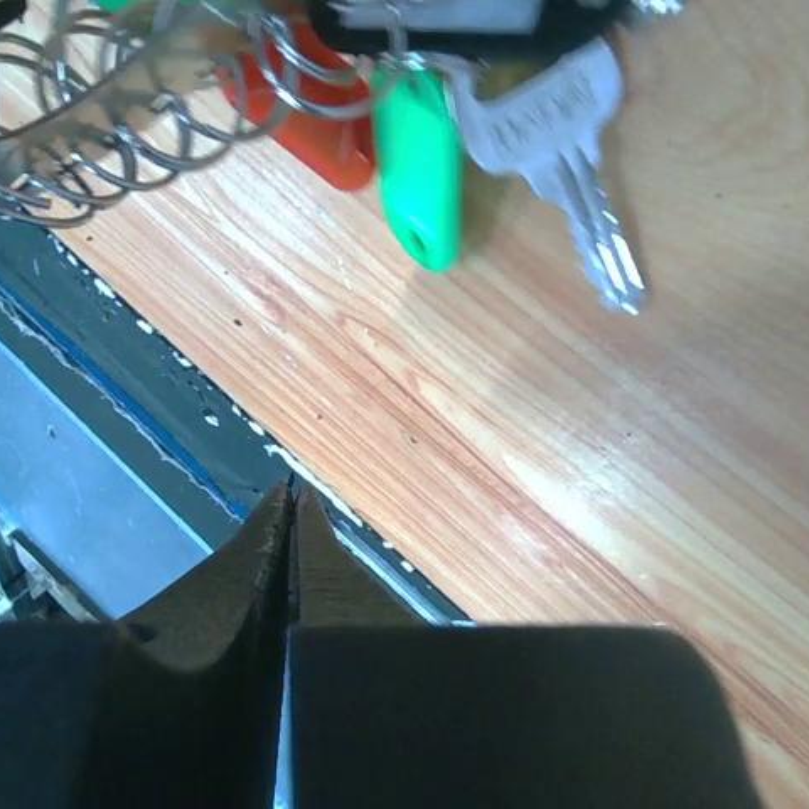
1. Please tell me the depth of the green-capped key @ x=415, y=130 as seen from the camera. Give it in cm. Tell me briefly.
The distance from the camera to the green-capped key @ x=415, y=130 is 12.9 cm.
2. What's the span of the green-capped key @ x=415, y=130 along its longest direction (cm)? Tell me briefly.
At its longest, the green-capped key @ x=415, y=130 measures roughly 3.8 cm.
